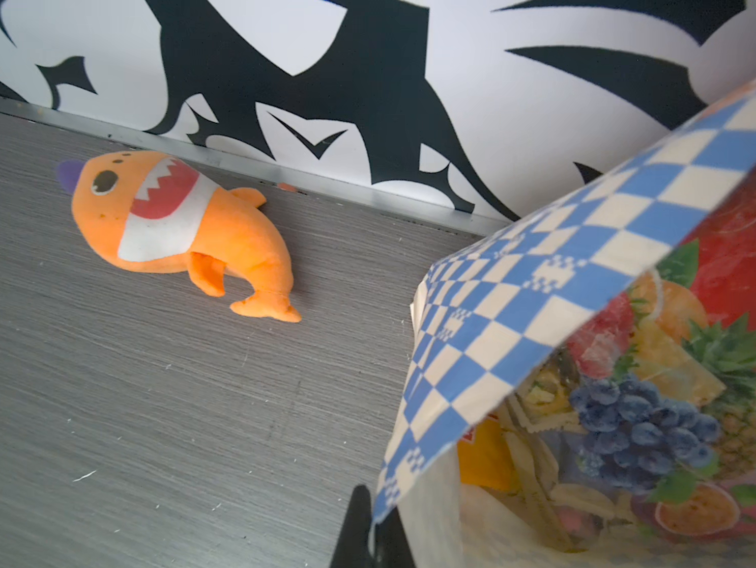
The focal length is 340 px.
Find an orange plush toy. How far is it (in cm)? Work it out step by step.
Position in the image: (158, 219)
Endpoints: (168, 272), (205, 176)
Apparent size = sqrt((205 - 168)**2 + (272 - 176)**2) = 103 px
Real size ~ 8.9 cm
Depth = focal length * real size / apparent size = 340 * 8.9 / 103 = 29.4 cm
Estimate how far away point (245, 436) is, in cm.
33.6
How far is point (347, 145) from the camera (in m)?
0.350
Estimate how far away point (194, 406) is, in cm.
34.9
